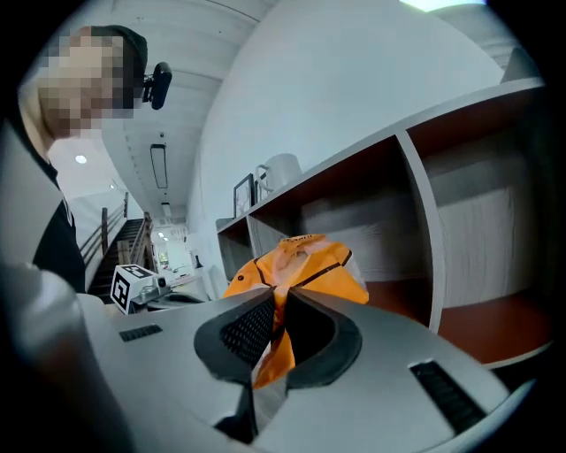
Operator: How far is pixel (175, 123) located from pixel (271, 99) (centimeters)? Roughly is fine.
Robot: 180 centimeters
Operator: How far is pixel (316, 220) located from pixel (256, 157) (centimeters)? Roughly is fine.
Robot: 37 centimeters
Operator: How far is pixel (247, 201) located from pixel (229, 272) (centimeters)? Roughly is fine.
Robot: 31 centimeters
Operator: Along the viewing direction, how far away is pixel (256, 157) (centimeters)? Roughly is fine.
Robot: 51 centimeters
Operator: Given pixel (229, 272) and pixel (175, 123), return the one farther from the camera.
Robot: pixel (175, 123)
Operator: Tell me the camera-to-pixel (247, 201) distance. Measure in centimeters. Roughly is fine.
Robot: 53 centimeters
